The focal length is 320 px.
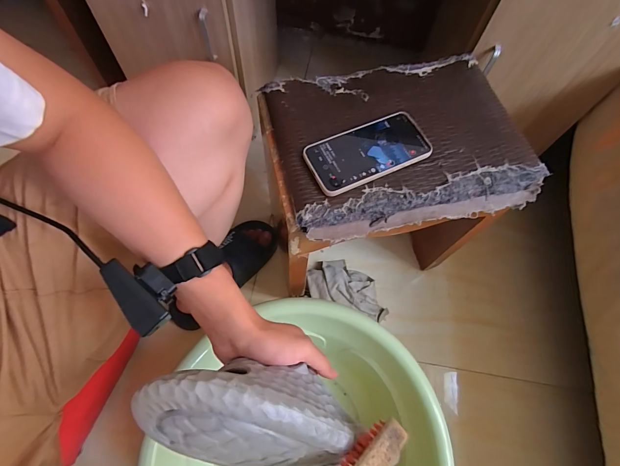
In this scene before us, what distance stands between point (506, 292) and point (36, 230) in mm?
940

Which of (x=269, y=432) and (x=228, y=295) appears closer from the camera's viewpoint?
(x=269, y=432)

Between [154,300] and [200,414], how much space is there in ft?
0.332

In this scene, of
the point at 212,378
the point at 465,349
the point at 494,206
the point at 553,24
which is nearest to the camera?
the point at 212,378

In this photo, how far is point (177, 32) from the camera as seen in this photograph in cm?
67.6

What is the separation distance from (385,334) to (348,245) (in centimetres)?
30.6

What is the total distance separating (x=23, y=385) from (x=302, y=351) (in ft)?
0.945

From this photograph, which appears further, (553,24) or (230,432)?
(553,24)

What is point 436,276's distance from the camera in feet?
2.696

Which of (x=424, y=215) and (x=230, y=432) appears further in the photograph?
(x=424, y=215)

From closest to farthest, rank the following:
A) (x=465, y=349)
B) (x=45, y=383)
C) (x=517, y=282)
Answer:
(x=45, y=383) < (x=465, y=349) < (x=517, y=282)

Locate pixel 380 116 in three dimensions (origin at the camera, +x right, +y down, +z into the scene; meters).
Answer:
(0.100, -0.167, 0.458)

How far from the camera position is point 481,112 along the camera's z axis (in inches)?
19.36

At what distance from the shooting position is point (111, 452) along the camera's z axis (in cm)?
63.9

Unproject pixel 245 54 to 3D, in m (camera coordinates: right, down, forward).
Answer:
(-0.166, -0.461, 0.830)

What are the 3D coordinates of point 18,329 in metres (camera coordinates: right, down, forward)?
(-0.301, 0.099, 0.331)

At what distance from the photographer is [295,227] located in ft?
1.345

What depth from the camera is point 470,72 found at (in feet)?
1.736

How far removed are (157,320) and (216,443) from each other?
11.3cm

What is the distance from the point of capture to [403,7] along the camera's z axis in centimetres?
112.3

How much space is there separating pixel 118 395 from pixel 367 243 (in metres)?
0.664

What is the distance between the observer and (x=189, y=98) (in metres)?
0.321

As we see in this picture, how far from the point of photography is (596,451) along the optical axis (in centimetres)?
65.6
